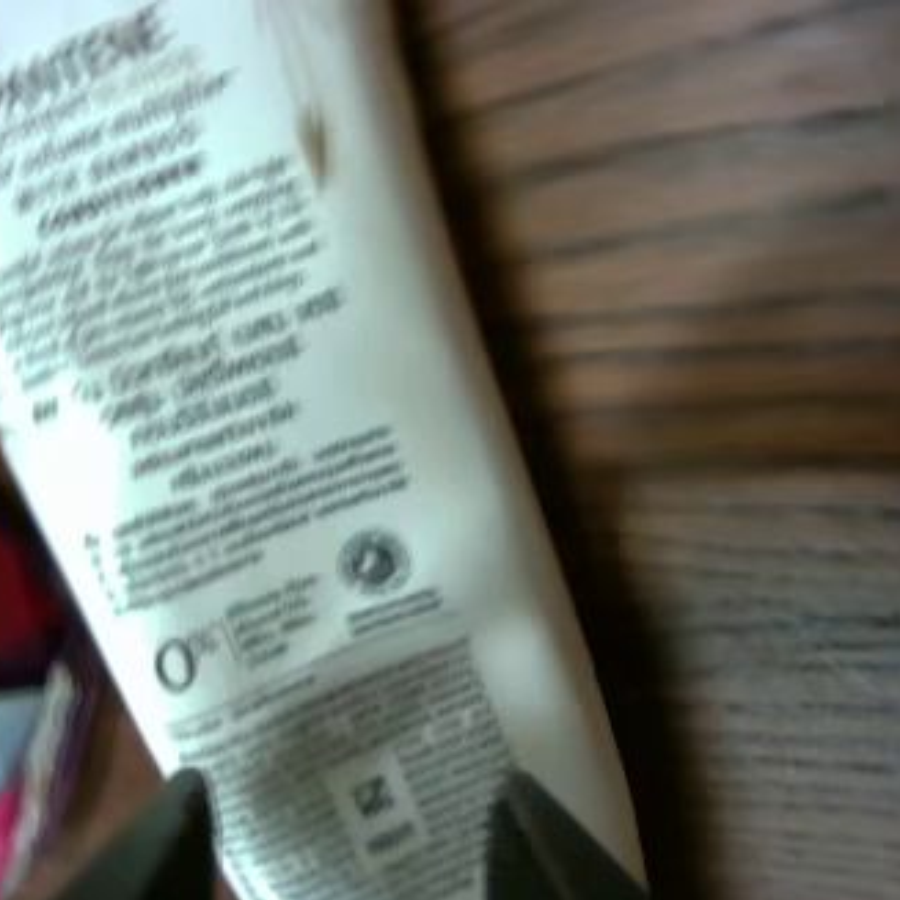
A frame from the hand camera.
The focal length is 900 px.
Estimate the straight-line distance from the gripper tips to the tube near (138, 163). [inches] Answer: approx 3 inches
